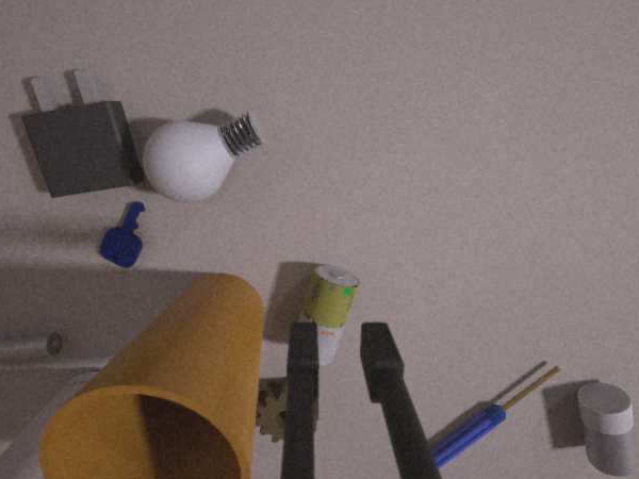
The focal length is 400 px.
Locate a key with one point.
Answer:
(124, 240)

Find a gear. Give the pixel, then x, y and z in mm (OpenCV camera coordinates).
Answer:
[273,407], at (-28, 103, 240)

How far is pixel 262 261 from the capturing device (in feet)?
0.745

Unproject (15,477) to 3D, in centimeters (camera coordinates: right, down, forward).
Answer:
(-13.6, 10.7, 17.3)

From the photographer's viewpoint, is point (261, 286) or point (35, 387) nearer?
point (261, 286)

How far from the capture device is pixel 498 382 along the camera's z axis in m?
0.252

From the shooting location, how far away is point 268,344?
0.244m

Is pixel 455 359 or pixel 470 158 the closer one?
pixel 470 158

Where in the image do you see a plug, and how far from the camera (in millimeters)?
[81,141], 192 millimeters

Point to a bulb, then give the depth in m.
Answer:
[197,155], 0.174 m

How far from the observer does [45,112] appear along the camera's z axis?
18.8 cm

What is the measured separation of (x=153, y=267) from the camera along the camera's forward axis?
22.9cm

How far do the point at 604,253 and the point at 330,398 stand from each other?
0.182 m

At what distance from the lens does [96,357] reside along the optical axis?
248 mm

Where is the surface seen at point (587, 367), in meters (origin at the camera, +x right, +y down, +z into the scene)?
(0.166, 0.080, 0.249)

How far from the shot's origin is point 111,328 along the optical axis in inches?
9.49

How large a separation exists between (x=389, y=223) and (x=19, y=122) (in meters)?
0.201

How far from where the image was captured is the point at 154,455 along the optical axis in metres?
0.168

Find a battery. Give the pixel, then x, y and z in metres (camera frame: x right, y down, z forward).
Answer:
(329,307), at (0.005, 0.036, 0.207)

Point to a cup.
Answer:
(159, 432)

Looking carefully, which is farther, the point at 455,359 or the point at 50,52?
the point at 455,359

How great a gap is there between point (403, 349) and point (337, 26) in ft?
0.601

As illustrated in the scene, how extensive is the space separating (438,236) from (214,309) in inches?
4.97
